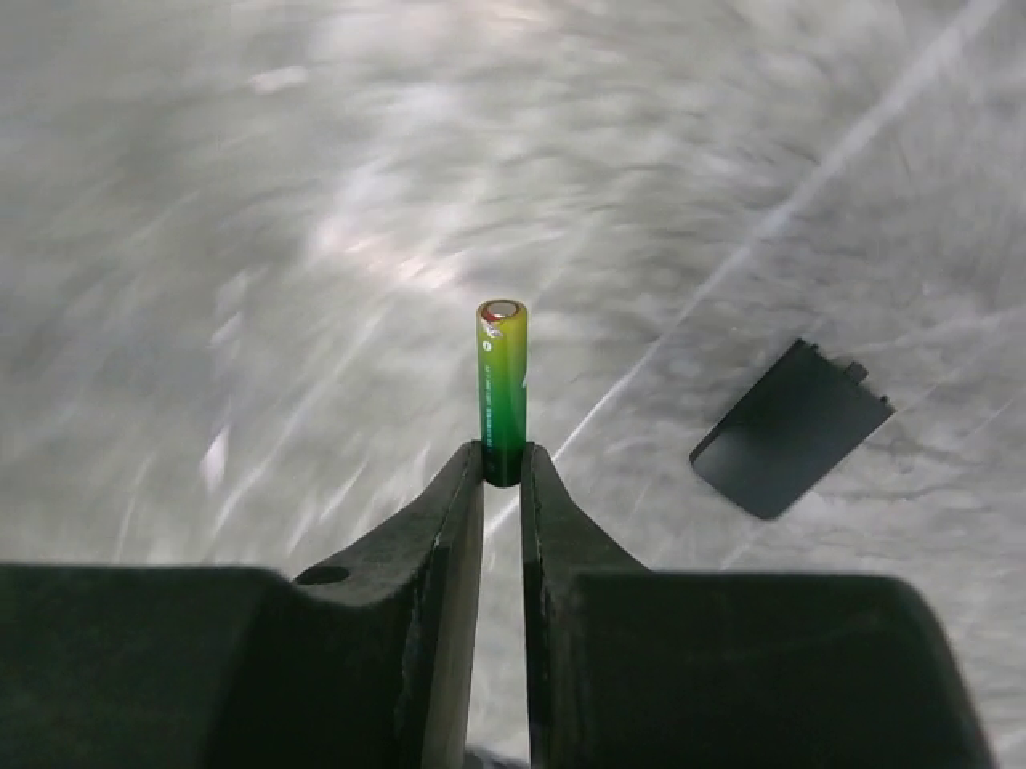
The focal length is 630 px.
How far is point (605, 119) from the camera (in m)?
0.178
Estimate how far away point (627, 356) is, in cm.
20.5
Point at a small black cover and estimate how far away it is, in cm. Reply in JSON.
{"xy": [807, 412], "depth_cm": 20.0}
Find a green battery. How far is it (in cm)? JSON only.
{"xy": [500, 316], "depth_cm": 12.1}
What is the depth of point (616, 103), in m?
0.176
